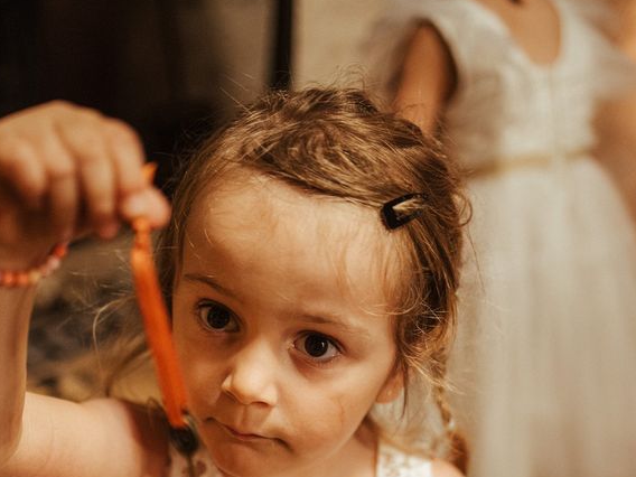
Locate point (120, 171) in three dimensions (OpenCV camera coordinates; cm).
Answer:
(-8, -3, 31)

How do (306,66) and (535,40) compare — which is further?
(306,66)

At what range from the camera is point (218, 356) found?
46 centimetres

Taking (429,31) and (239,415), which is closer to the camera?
(239,415)

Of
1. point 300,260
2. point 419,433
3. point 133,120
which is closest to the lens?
point 300,260

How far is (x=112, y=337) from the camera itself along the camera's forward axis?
0.69 metres

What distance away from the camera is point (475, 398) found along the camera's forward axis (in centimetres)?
85

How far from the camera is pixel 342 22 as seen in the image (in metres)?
1.45

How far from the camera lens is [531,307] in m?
0.89

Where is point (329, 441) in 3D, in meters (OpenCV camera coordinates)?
(0.01, 0.14, 0.49)

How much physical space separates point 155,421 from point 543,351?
0.52m

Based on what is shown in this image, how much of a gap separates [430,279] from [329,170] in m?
0.12

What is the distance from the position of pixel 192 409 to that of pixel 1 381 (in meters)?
0.13

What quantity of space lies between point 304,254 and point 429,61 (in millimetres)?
434

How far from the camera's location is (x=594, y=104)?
0.90 m

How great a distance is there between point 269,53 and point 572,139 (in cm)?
63

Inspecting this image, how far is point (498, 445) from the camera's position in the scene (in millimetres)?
862

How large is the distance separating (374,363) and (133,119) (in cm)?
92

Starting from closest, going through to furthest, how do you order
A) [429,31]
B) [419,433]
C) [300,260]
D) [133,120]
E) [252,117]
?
[300,260]
[252,117]
[419,433]
[429,31]
[133,120]

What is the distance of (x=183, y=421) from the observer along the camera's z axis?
39 cm

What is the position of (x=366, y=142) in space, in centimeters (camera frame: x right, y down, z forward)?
(3, -7, 49)

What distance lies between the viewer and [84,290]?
38.9 inches

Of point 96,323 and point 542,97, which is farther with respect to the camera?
point 542,97
